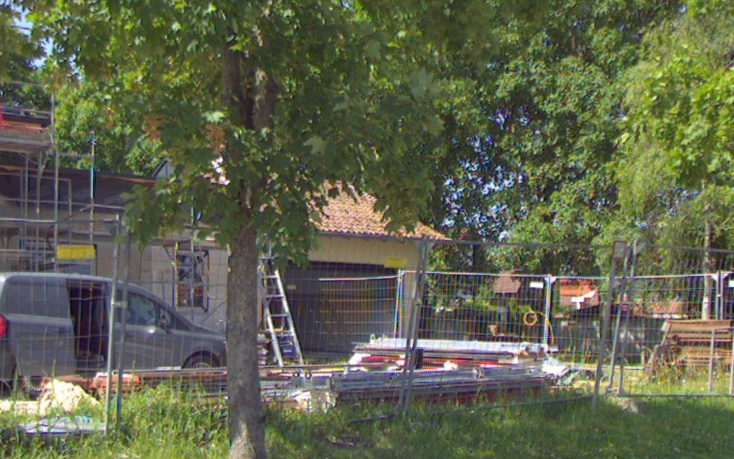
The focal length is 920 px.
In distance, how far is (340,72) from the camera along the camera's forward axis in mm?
6131

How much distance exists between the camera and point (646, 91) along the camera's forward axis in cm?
1474

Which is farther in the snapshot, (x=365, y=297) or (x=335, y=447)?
(x=365, y=297)

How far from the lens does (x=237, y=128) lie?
7035mm

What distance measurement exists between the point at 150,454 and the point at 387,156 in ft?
9.46

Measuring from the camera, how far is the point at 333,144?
634 cm

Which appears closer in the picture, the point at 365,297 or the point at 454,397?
the point at 454,397

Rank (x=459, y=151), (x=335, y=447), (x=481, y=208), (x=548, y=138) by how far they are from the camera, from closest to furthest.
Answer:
(x=335, y=447) < (x=481, y=208) < (x=459, y=151) < (x=548, y=138)

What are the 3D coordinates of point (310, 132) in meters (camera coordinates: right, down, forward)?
(-0.45, -0.70, 7.04)

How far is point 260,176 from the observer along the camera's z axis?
702cm

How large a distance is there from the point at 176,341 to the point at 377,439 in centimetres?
623

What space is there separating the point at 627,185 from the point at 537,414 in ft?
64.4

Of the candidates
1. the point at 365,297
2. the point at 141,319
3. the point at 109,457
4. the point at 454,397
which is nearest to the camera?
the point at 109,457

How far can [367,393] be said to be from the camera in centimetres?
1023

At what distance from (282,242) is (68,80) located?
339 cm

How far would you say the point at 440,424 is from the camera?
9.31 m

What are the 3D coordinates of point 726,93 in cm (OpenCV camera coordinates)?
(499, -181, 1440)

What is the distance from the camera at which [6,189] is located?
769 inches

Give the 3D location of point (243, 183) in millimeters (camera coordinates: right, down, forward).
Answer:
(-958, -343, 7072)

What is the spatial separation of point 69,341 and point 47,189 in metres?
7.21

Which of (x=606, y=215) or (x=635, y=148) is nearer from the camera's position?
(x=635, y=148)

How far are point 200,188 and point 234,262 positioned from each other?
0.62m

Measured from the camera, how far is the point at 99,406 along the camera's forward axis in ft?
23.8
